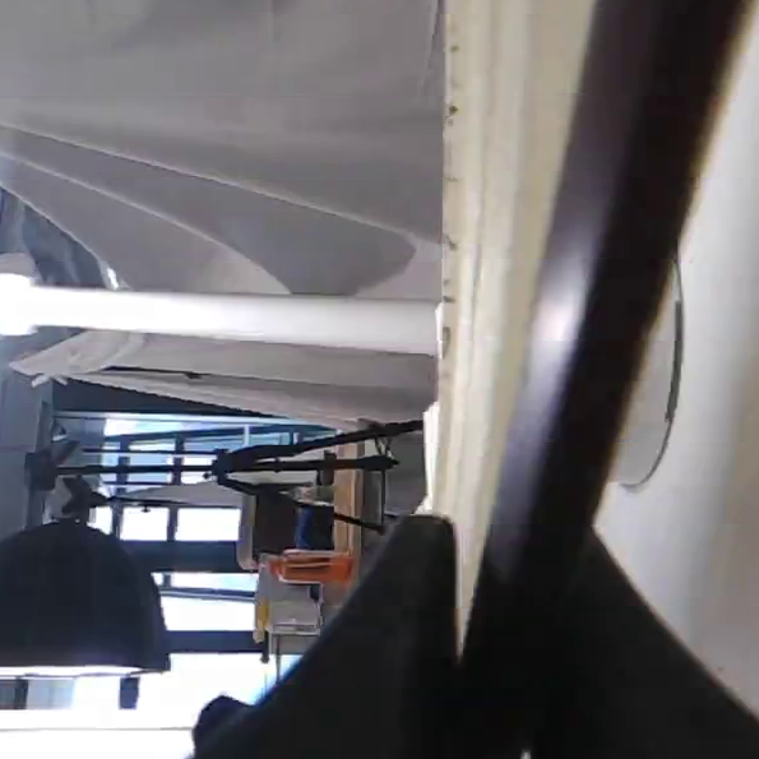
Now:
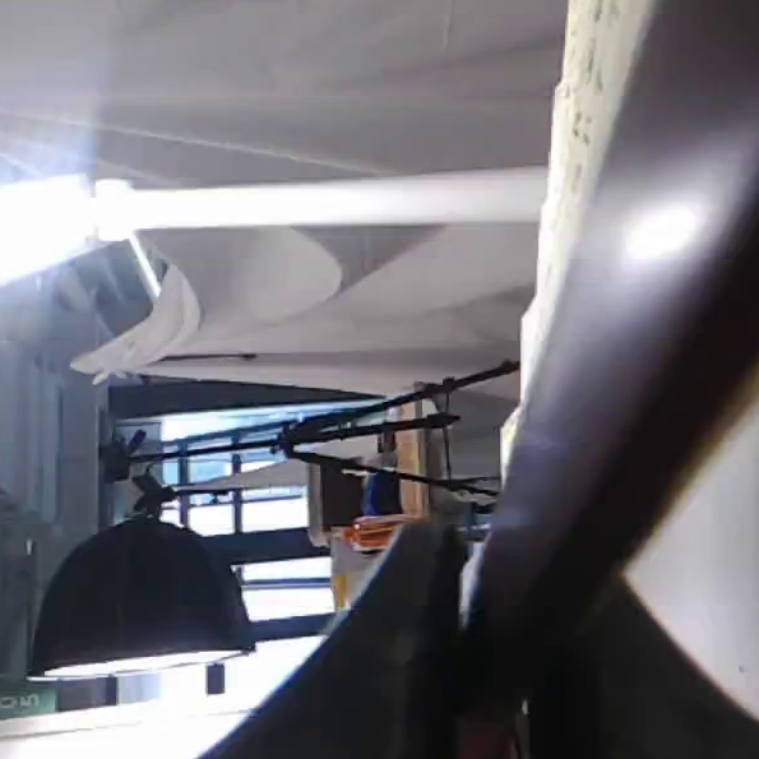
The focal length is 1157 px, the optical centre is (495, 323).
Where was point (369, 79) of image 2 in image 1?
[341, 124]
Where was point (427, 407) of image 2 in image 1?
[369, 448]
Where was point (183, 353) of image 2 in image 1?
[127, 366]
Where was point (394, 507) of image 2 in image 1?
[326, 542]
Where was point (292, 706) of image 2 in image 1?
on the gripper
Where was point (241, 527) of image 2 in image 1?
[175, 534]
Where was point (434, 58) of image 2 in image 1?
[408, 110]
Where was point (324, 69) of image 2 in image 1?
[297, 109]
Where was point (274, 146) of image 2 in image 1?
[240, 176]
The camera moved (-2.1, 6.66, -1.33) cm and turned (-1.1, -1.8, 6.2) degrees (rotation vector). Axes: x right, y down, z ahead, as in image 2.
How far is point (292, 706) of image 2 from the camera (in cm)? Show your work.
In image 1: it moves with the camera, so can't triangulate
Depth by eye ≈ 7.9 cm
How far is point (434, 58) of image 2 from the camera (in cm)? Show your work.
In image 1: (408, 110)
Lens distortion: small
Corrected for the turn = (408, 110) rotated by (1.1, 1.8, -6.2) degrees = (420, 96)
Shift in y = 96 - 58 = 38 px
Pixels from centre = 96 - 323 = -227 px
Depth = (focal length * move down - pixels from centre * move ahead) / shift = (1157 * 6.66 - (-227) * (-1.33)) / 38 = (7705.62 - 301.91) / 38 = 7403.71 / 38 = 194.8 cm
